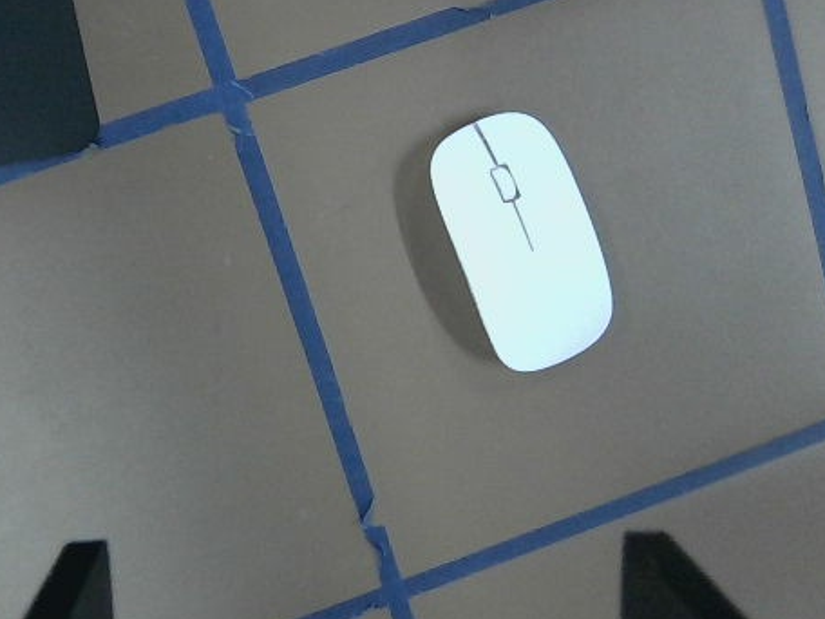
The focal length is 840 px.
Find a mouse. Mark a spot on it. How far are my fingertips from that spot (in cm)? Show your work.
Where the fingertips would meet: pixel (360, 554), depth ~ 16.0 cm
Mouse: pixel (509, 198), depth ~ 34.5 cm
Ahead = object depth - fingertip depth = 34.5 - 16.0 = 18.5 cm
Right of the fingertips ~ 7.5 cm
Down from the fingertips ~ -8.0 cm
Distance = sqrt(ahead**2 + right**2 + down**2) = sqrt(18.5**2 + 7.5**2 + (-8.0)**2) = 21.5 cm
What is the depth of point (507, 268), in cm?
34.8
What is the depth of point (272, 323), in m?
0.366
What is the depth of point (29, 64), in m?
0.339
